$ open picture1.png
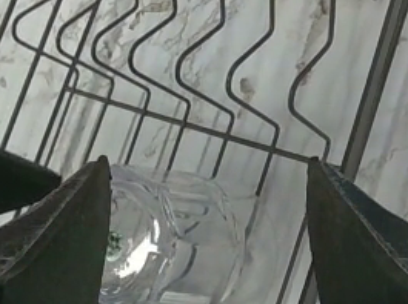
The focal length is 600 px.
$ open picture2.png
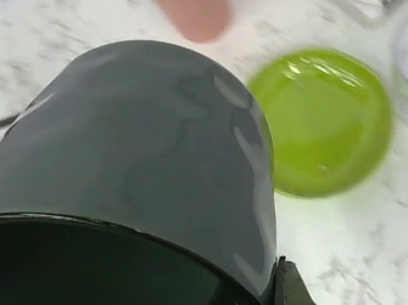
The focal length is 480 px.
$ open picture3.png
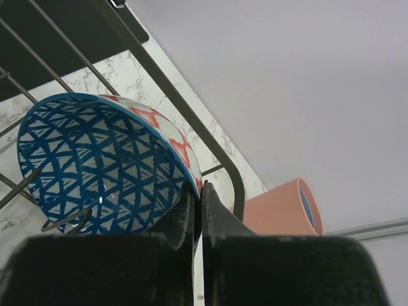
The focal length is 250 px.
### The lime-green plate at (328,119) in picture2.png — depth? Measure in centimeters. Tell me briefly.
Close to 44.9 cm.

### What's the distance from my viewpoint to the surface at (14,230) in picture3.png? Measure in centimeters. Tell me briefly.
17.1 cm, roughly.

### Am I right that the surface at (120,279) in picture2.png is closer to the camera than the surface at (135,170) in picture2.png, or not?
no

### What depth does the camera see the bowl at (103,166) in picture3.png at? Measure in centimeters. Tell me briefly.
Close to 17.8 cm.

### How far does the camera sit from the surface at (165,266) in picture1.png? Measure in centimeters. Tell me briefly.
25.0 cm from the camera.

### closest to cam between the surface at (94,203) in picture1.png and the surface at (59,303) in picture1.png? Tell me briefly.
Should be the surface at (59,303) in picture1.png.

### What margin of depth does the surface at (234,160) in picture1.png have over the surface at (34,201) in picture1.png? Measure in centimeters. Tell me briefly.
Around 9.5 cm, I think.

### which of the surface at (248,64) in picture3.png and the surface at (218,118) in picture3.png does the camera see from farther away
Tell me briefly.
Looks like the surface at (218,118) in picture3.png.

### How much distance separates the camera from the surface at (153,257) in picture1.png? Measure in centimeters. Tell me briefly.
Around 25.3 cm.

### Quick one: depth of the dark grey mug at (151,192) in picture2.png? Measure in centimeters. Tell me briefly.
10.5 cm from the camera.

